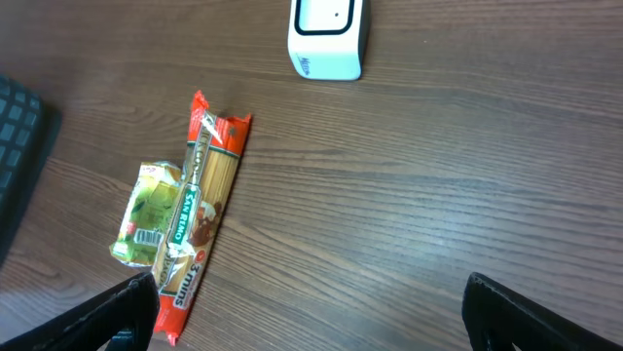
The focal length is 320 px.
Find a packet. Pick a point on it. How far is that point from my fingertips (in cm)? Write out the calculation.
Where the fingertips would meet: at (308, 290), depth: about 9.5 cm
Packet: at (157, 186), depth: about 41.0 cm
Forward = object depth - fingertip depth = 41.0 - 9.5 = 31.5 cm
Right of the fingertips: about -19.7 cm
Down from the fingertips: about -1.8 cm
Straight-line distance = sqrt(forward^2 + right^2 + down^2) = sqrt(31.5^2 + (-19.7)^2 + (-1.8)^2) = 37.2 cm
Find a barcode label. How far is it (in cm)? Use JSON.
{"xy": [146, 237], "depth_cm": 39.7}
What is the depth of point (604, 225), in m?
0.29
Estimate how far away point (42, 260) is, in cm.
50.5
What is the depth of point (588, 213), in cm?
29.4
